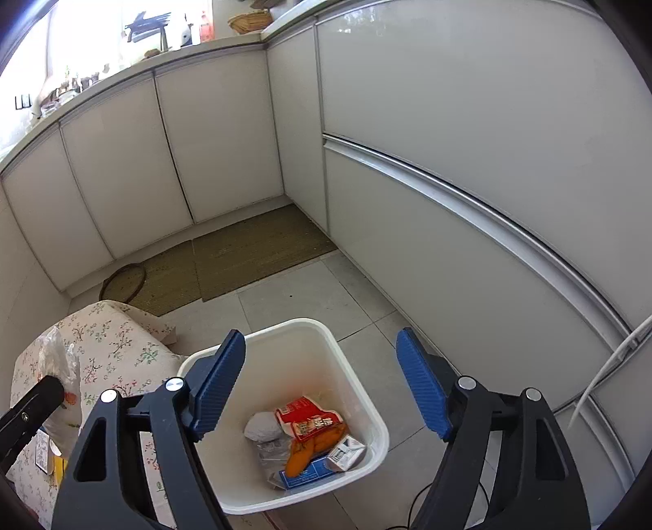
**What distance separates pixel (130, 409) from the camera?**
Pixel (130, 409) sits about 55 millimetres away.

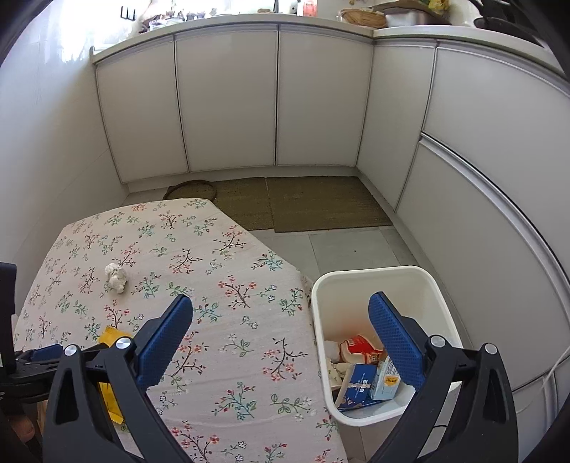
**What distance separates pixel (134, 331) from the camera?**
Pixel (134, 331) sits about 233 millimetres away.

